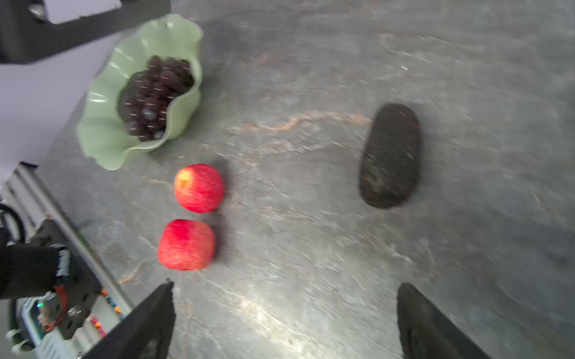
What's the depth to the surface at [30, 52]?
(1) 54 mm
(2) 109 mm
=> 2
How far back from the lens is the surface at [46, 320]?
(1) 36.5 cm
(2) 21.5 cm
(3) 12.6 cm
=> 1
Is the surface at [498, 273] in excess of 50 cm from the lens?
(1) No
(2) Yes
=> 1
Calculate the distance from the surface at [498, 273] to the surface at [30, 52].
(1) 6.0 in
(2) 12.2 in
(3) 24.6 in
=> 2
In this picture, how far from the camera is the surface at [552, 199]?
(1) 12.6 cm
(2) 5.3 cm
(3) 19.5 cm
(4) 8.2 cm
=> 3
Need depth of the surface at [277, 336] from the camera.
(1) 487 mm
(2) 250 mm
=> 2
